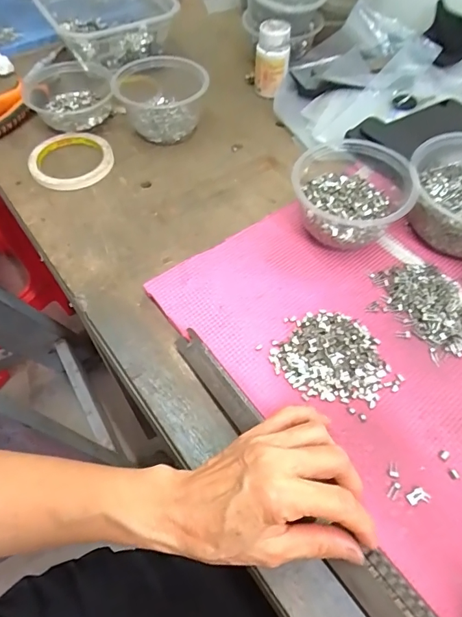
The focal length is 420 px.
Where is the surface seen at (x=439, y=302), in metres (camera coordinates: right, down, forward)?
(0.191, -0.006, 0.388)

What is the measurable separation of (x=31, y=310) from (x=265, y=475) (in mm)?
795

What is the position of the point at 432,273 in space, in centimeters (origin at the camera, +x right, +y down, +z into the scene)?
(19.3, -3.4, 40.7)

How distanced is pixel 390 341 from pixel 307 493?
177 millimetres

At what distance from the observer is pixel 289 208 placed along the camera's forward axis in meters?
0.472

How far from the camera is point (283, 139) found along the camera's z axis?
0.554 metres

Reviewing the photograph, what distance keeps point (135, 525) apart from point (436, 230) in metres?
0.362

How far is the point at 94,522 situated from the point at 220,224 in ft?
1.033

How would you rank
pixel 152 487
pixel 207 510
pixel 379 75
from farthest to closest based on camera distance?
pixel 379 75 > pixel 152 487 > pixel 207 510

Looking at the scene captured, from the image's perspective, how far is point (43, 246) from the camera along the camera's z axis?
441 mm

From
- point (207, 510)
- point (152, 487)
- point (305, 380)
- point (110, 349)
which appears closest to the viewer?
point (207, 510)

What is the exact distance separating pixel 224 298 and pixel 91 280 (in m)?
0.136

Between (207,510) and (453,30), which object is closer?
(207,510)

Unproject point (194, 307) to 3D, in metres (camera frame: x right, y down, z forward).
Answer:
(-0.034, -0.001, 0.388)

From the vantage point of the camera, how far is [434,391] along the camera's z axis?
1.148 feet

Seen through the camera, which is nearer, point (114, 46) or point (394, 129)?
point (394, 129)

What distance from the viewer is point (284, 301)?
39.5cm

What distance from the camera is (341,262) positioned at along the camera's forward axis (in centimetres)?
42.7

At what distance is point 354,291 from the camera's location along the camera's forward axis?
1.324 feet

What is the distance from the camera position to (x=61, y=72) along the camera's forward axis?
1.812ft

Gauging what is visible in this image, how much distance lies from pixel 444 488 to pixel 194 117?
0.483 metres

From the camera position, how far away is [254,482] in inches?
9.91
